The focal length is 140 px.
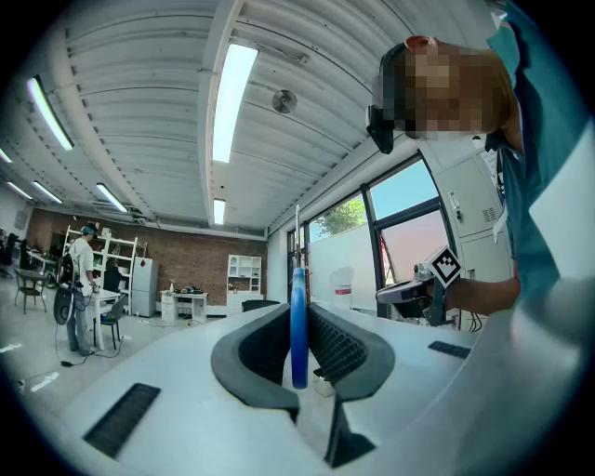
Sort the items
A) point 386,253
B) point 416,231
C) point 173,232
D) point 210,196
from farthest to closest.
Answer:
point 173,232 > point 210,196 > point 386,253 > point 416,231

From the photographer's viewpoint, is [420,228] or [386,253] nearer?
[420,228]

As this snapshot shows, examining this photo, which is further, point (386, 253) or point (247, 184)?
point (247, 184)

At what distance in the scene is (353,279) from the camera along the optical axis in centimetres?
241.2

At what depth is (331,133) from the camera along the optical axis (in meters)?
1.755

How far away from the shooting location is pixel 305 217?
3.729 metres

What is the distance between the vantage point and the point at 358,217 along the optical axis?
2511 millimetres

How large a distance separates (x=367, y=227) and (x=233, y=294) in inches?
185.72

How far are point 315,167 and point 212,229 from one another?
13.950 feet

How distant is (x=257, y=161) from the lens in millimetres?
2219

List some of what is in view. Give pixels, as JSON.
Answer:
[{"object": "blue handle", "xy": [297, 321]}]

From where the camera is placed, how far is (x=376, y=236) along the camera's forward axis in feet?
6.728

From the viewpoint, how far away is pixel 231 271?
461.9 centimetres

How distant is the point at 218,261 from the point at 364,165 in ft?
17.287

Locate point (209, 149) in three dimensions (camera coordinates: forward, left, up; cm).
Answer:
(175.3, 140.2, 137.5)

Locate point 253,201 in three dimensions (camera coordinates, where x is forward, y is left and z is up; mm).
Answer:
(3552, 1228, 956)

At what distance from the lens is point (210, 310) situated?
412.2 centimetres

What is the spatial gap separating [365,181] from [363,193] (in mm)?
223
